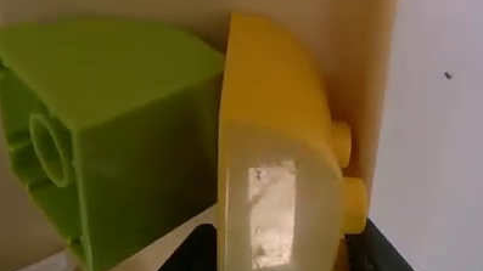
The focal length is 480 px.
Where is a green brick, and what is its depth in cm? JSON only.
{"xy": [145, 131], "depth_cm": 6.9}
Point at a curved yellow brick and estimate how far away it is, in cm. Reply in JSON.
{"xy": [271, 205], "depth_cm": 6.8}
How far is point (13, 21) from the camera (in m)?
0.087
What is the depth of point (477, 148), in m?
0.111
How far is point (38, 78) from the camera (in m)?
0.069
